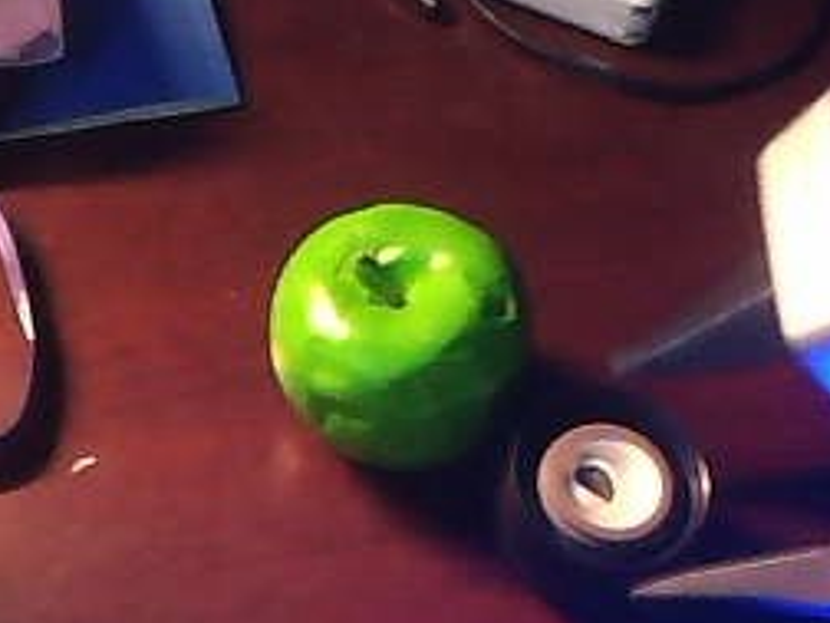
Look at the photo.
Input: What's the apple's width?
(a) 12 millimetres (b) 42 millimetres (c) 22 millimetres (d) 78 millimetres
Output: (d) 78 millimetres
